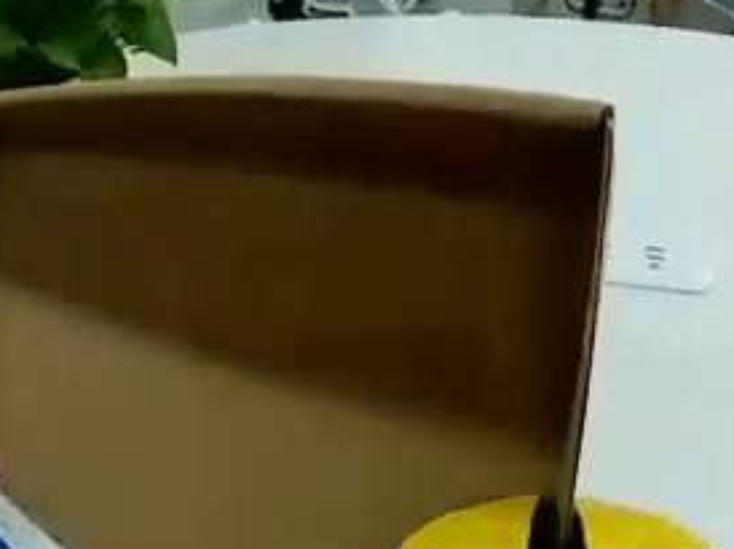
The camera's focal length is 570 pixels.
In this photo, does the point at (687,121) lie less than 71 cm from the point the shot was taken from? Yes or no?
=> Yes.
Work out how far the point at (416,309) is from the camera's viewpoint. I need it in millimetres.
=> 161 mm.
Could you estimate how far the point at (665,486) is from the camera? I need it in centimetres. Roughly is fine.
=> 24 cm.
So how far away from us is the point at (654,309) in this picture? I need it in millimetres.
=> 333 mm.
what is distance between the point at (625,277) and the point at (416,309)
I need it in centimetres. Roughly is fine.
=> 26 cm.
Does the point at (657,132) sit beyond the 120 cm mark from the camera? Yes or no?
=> No.
